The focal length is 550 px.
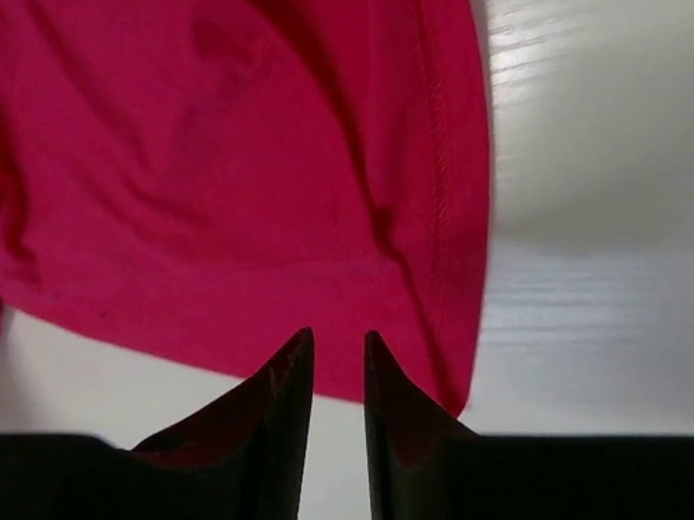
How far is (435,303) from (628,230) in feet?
0.20

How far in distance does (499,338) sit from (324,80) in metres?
0.10

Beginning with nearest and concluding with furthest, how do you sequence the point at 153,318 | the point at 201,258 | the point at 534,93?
the point at 534,93 → the point at 201,258 → the point at 153,318

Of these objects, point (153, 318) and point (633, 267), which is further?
point (153, 318)

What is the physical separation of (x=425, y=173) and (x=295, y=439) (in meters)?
0.09

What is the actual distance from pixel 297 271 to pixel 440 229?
0.06 m

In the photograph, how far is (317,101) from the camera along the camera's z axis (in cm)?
16.6

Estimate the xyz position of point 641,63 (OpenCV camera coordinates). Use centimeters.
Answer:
(7.0, -4.7, 13.0)

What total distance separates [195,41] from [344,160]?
0.06 m

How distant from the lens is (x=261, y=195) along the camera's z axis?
0.626ft

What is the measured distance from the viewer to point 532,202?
0.507 ft

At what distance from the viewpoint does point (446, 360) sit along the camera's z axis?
18.6cm

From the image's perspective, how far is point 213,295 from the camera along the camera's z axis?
8.72 inches

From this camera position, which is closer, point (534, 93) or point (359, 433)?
point (534, 93)

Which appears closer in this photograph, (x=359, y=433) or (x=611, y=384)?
(x=611, y=384)

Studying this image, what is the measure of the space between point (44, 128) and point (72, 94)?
25 mm

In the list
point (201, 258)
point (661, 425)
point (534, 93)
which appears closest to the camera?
point (534, 93)

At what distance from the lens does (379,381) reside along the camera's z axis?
4.14 inches

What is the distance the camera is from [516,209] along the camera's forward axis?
15.7 centimetres

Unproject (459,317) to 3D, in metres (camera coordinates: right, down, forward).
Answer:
(0.036, 0.019, 0.177)

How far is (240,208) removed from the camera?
197mm

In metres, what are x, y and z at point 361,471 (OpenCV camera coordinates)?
(0.006, 0.090, 0.231)

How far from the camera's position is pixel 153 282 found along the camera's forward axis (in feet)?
0.77
